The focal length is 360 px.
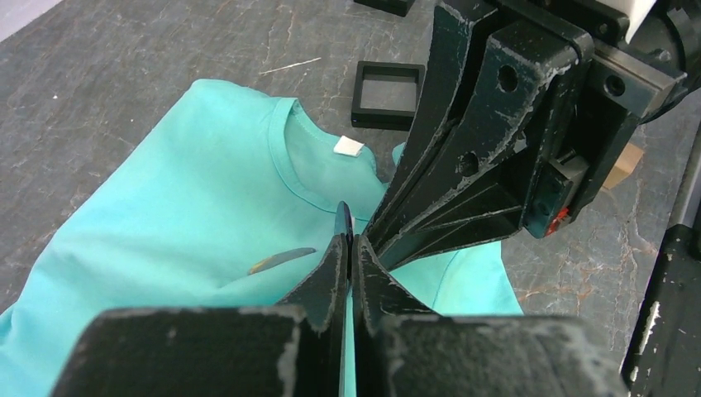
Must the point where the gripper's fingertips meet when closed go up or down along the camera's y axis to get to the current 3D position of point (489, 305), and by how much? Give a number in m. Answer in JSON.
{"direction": "down", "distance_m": 0.061}

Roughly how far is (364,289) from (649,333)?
29.5 cm

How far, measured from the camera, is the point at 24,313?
26.2 cm

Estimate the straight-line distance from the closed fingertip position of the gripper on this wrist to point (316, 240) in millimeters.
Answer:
140

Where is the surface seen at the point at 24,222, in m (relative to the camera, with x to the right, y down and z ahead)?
(-0.297, 0.021, 0.316)

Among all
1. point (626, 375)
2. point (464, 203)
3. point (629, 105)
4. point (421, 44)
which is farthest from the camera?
point (421, 44)

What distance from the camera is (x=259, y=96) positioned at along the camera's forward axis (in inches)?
13.54

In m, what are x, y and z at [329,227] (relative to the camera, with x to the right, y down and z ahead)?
(-0.021, 0.022, 0.288)

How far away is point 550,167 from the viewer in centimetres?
12.9

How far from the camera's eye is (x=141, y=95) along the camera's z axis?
376 millimetres

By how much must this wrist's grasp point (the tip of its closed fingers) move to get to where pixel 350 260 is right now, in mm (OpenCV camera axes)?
(0, 2, -30)

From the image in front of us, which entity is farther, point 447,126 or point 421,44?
point 421,44

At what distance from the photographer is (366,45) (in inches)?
15.78

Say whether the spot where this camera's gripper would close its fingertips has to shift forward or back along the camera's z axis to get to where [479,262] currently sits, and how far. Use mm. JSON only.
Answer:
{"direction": "forward", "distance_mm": 132}

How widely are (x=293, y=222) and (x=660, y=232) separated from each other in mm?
312

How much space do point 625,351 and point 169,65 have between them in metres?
0.50

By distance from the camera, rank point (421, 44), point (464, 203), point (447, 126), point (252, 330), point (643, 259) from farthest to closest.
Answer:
point (421, 44)
point (643, 259)
point (464, 203)
point (447, 126)
point (252, 330)

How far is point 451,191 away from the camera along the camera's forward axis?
133mm

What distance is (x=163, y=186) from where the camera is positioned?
1.025 ft

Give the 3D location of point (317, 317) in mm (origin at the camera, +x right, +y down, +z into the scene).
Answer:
(-8, 23, 71)

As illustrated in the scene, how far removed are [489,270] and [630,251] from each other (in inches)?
4.92

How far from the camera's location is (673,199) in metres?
0.32

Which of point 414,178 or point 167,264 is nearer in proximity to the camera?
point 414,178

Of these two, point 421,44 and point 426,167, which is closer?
point 426,167

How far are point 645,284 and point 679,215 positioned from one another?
0.08 meters

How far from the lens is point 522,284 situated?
0.29m

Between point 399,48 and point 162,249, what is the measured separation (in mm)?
313
